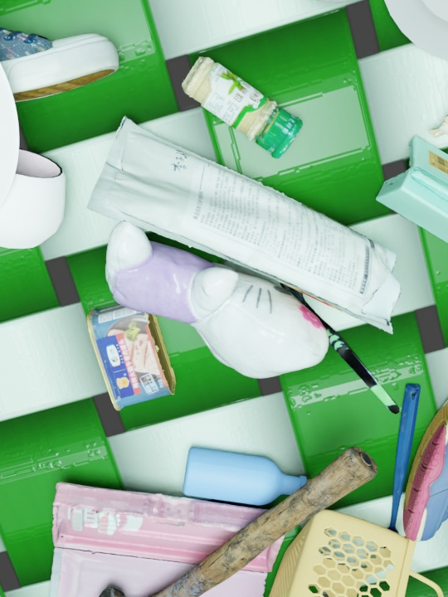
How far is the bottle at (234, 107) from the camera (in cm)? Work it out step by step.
Edge pixels: (189, 71), (292, 143)
Actual size ~ 11.2 cm
Size in the image = sqrt((292 - 189)**2 + (143 - 71)**2) = 126 px
Focal length ~ 760 px
Distance = focal length * actual size / size in the image = 760 * 11.2 / 126 = 67.6 cm
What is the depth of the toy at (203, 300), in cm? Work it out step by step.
Edge pixels: (107, 242), (319, 363)
Actual size ~ 21.6 cm
Size in the image = sqrt((319 - 107)**2 + (363 - 242)**2) = 244 px
Distance = focal length * actual size / size in the image = 760 * 21.6 / 244 = 67.3 cm
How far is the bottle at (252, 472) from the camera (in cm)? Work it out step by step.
Edge pixels: (185, 466), (305, 483)
Actual size ~ 12.2 cm
Size in the image = sqrt((305 - 185)**2 + (483 - 466)**2) = 121 px
Distance = focal length * actual size / size in the image = 760 * 12.2 / 121 = 76.6 cm
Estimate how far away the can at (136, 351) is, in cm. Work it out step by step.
Edge pixels: (115, 305), (146, 401)
Actual size ~ 9.7 cm
Size in the image = sqrt((146 - 115)**2 + (401 - 305)**2) = 101 px
Distance = focal length * actual size / size in the image = 760 * 9.7 / 101 = 73.0 cm
